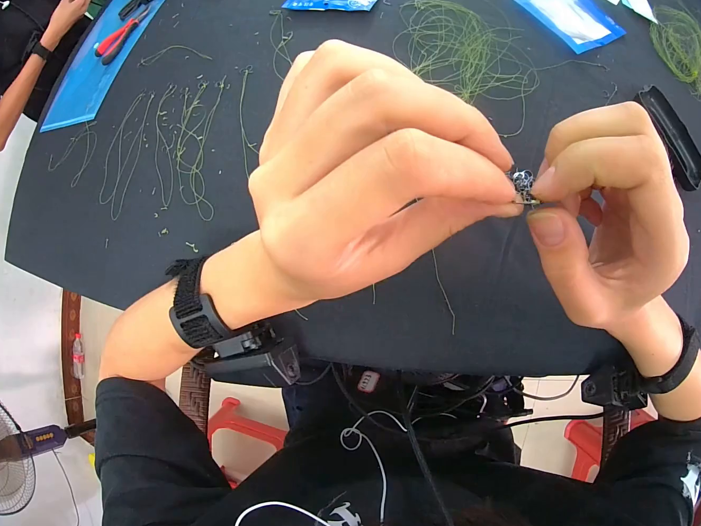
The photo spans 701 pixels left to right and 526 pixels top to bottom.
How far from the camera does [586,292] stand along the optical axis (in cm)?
9.4

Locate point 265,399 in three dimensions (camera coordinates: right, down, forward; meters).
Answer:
(-0.304, 0.480, 1.050)

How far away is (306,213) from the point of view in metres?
0.080

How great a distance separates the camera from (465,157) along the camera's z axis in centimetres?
7.4

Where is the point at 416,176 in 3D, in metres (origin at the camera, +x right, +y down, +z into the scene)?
(0.014, -0.019, 0.069)

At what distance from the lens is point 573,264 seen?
90 mm

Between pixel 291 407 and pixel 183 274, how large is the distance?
1.300ft

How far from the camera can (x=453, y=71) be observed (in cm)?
23.3

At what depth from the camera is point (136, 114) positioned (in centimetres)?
28.5

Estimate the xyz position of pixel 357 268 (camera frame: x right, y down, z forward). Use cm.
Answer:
(0.2, 0.2, 11.4)

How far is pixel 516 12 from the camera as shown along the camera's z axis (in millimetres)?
230

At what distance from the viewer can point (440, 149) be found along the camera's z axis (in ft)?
0.231

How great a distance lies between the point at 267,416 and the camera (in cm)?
94.6
